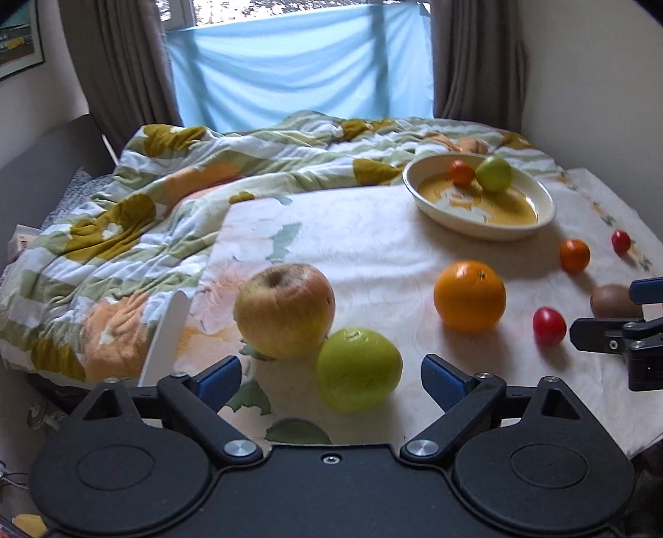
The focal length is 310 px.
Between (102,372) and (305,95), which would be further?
(305,95)

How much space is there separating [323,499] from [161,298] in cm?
59.5

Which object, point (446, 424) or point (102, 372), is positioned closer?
point (446, 424)

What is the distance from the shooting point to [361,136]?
1031mm

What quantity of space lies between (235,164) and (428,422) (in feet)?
2.815

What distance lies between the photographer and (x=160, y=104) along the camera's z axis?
1.076m

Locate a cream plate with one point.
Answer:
(543, 215)

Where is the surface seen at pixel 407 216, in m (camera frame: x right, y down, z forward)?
(0.087, -0.083, 0.340)

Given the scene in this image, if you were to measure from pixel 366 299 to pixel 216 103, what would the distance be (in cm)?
150.2

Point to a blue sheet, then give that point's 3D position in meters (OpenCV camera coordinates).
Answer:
(298,62), at (-0.155, -1.071, 1.171)

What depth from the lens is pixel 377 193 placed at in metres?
0.382

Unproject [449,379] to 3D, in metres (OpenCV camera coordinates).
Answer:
(0.046, 0.035, 0.111)

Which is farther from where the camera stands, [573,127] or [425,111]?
[425,111]

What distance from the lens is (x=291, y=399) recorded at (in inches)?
7.97

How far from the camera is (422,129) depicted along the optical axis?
3.191 ft

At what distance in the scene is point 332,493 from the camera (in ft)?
0.161

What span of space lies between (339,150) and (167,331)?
93.0cm

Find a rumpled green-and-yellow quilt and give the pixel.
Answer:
(124, 232)

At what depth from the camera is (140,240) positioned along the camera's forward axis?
0.731 m

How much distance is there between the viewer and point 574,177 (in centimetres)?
39.7

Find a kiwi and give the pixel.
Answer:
(613, 301)

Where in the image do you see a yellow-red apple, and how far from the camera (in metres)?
(285, 311), 0.187 metres

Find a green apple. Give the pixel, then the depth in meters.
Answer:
(359, 369), 0.168 meters
